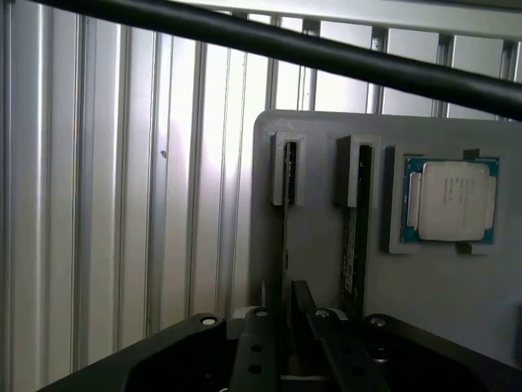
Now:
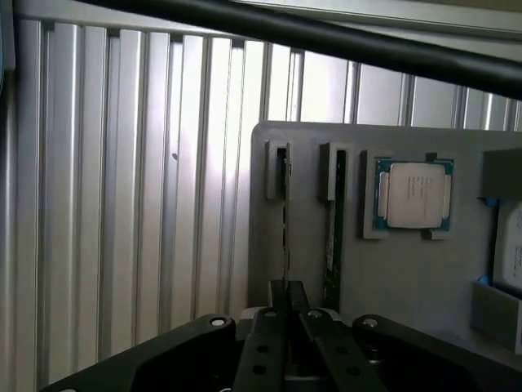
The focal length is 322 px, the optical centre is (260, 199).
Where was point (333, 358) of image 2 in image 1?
on the gripper
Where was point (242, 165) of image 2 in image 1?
[243, 163]
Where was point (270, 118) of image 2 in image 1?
[277, 106]
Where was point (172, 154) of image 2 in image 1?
[160, 151]
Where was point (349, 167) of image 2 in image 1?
[375, 165]
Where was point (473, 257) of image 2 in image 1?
[520, 275]
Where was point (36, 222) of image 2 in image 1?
out of view
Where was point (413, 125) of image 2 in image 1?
[449, 116]
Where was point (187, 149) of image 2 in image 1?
[178, 144]
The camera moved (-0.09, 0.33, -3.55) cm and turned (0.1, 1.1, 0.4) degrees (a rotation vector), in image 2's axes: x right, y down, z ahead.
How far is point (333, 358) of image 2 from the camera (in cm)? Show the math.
Same point in image 1: it moves with the camera, so can't triangulate
Depth ~ 8.1 cm
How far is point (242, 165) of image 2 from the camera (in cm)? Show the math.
Same point in image 1: (243, 163)
Lens distortion: small
Without the rotation = (243, 163) rotated by (-0.1, -1.1, -0.4) degrees = (237, 164)
Disparity in x = 237 - 242 = -5 px, too small to triangulate
Depth ~ 21.7 cm
